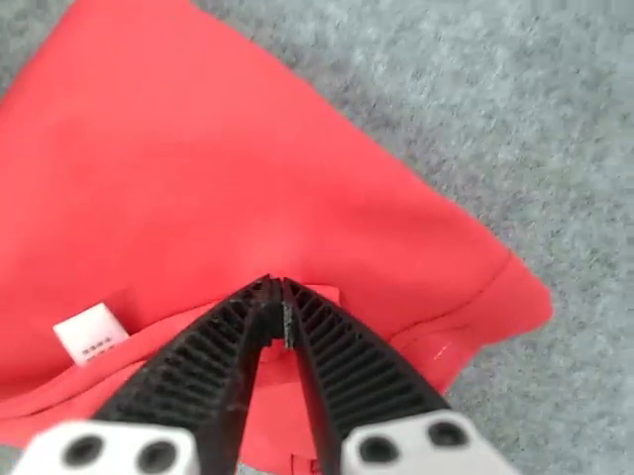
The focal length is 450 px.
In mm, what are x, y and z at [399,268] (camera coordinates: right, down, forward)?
(32, 13, 165)

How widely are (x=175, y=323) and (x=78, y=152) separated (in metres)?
0.064

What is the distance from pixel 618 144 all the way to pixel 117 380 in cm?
20.3

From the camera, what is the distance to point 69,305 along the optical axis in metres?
0.153

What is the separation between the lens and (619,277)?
19.0cm

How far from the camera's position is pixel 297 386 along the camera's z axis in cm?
16.1

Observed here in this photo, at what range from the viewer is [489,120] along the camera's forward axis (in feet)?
0.555

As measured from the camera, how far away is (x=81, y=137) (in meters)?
0.148

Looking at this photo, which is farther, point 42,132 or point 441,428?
point 42,132

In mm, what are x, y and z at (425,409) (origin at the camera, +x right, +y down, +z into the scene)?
(21, 32, 82)

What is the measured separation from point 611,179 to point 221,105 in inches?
6.07

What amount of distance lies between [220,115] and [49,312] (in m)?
0.088

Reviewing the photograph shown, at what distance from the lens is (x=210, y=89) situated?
0.496 ft

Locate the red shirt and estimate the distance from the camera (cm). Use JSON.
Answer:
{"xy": [229, 168], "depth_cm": 15.5}

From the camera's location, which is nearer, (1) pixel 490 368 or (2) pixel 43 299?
(2) pixel 43 299

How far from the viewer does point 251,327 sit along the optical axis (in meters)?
0.111

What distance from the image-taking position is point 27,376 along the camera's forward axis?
154 millimetres

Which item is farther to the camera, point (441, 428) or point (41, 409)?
point (41, 409)
